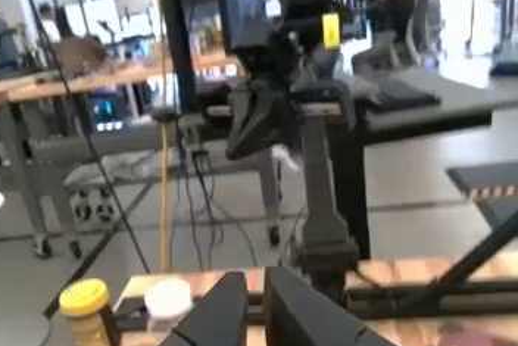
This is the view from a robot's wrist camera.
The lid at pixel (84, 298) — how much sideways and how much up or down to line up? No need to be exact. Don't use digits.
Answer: one hundred forty-five millimetres left / one hundred ninety-five millimetres down
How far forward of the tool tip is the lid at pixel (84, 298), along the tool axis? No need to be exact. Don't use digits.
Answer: three hundred twenty-three millimetres
